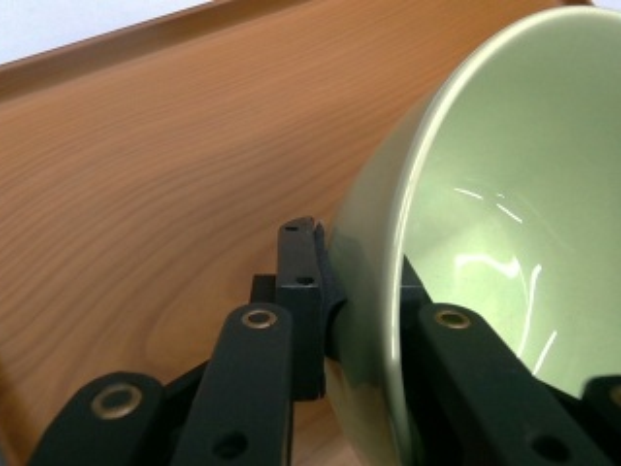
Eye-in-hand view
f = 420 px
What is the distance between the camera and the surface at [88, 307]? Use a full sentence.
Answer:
The surface at [88, 307] appears at a camera distance of 15cm.
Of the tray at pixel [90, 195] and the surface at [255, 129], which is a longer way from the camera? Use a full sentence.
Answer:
Given the tray at pixel [90, 195] and the surface at [255, 129], the farther one from the lens is the surface at [255, 129].
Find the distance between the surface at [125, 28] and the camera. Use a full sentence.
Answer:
The camera sees the surface at [125, 28] at a depth of 17cm.
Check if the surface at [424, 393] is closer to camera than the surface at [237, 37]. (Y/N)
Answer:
Y.
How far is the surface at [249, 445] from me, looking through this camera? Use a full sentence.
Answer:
The distance from the camera to the surface at [249, 445] is 5cm.
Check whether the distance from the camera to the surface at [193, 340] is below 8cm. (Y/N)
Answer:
N.
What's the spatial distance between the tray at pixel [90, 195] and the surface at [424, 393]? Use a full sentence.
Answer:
A straight line from the tray at pixel [90, 195] to the surface at [424, 393] would be 14cm long.
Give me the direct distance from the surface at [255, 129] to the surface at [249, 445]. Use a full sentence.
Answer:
The direct distance between the surface at [255, 129] and the surface at [249, 445] works out to 16cm.
